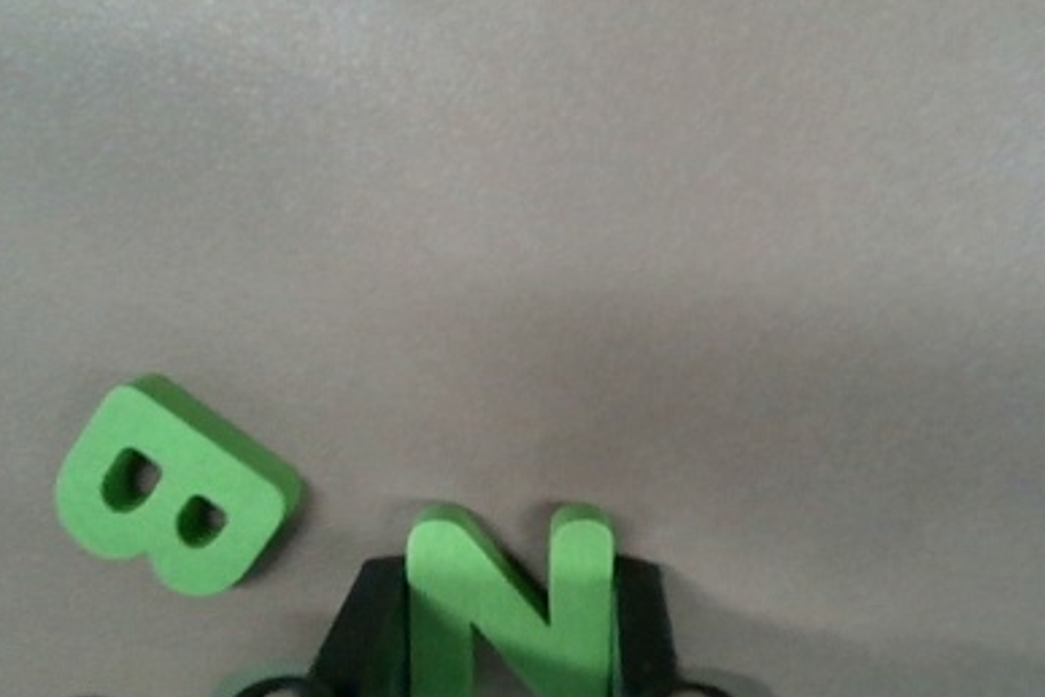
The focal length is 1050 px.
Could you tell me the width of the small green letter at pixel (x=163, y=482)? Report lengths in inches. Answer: 1.2
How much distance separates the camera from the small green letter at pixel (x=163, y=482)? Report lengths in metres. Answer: 0.151
